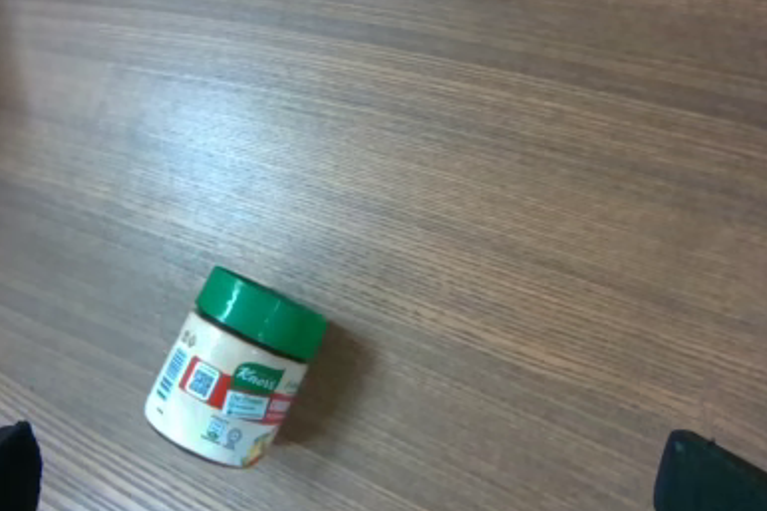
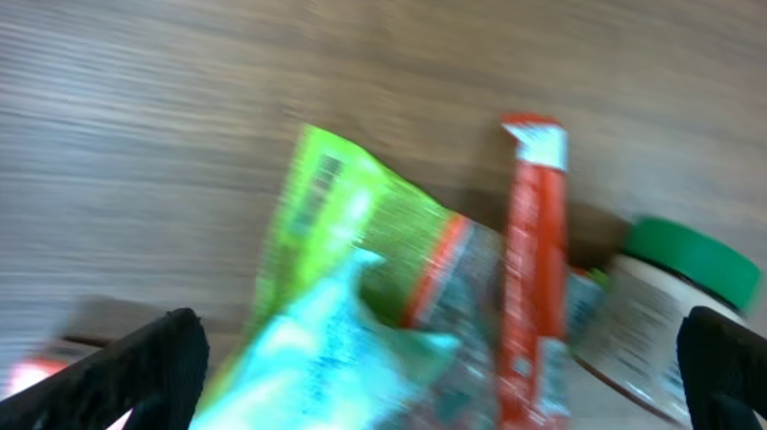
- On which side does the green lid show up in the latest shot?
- Right
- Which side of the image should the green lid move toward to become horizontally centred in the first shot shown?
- Right
